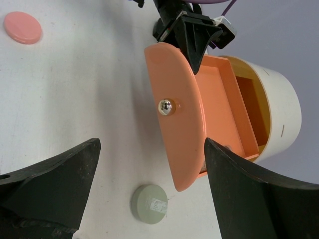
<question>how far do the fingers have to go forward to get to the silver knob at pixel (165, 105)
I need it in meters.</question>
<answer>Approx. 0.093 meters.</answer>
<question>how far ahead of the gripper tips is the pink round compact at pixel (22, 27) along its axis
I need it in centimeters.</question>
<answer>The pink round compact at pixel (22, 27) is 26.6 centimeters ahead.</answer>
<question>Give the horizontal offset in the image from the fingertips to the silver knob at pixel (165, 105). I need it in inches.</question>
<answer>Roughly 0.5 inches to the right for the silver knob at pixel (165, 105).</answer>
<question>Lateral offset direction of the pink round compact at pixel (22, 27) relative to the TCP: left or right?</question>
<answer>Left for the pink round compact at pixel (22, 27).</answer>
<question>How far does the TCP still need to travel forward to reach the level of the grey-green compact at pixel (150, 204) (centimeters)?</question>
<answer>About 3.7 centimeters.</answer>
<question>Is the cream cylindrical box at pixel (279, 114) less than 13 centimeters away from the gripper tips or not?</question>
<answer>No.</answer>
